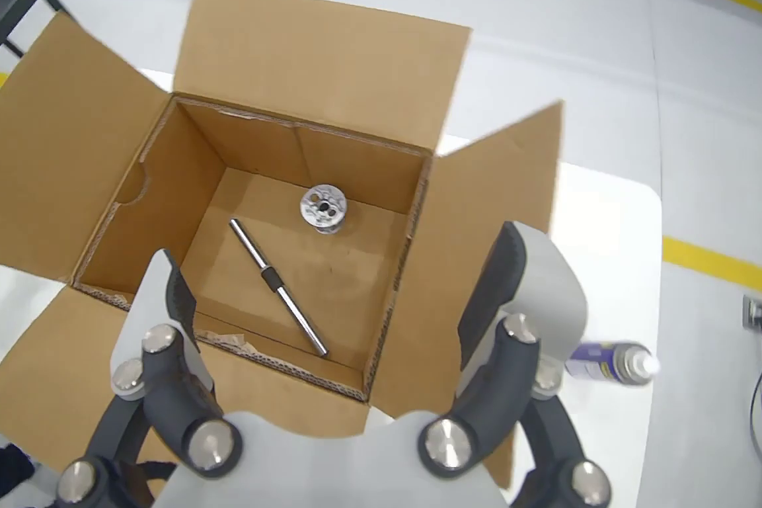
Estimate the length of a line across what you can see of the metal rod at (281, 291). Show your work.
Real size ≈ 22.2 cm
Opposite edges: (230, 220), (326, 354)
Size in the image = √((326 - 230)² + (354 - 220)²) = 165 px
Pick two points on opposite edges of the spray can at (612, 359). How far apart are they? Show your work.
Real size ≈ 4.0 cm
Opposite edges: (610, 381), (615, 341)
Size in the image = √((615 - 610)² + (381 - 341)²) = 40 px
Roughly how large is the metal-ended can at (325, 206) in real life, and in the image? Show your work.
Real size ≈ 5.9 cm
Opposite edges: (310, 224), (340, 190)
Size in the image = √((340 - 310)² + (224 - 190)²) = 45 px
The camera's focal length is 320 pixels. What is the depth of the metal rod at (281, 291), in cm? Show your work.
Distance = focal length · real size / size in the image = 320 · 22.2 / 165 = 43.1 cm
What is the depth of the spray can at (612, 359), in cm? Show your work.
Distance = focal length · real size / size in the image = 320 · 4.0 / 40 = 32.0 cm
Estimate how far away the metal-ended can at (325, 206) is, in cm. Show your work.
Distance = focal length · real size / size in the image = 320 · 5.9 / 45 = 42.0 cm
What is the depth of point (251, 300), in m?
0.43
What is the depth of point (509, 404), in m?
0.07
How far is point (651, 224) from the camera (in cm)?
43.4
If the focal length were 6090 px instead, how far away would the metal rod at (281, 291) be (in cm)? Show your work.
Distance = focal length · real size / size in the image = 6090 · 22.2 / 165 = 819.4 cm
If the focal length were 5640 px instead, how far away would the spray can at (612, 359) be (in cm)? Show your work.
Distance = focal length · real size / size in the image = 5640 · 4.0 / 40 = 564.0 cm
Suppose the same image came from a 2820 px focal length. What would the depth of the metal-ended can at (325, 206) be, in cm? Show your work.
Distance = focal length · real size / size in the image = 2820 · 5.9 / 45 = 369.7 cm
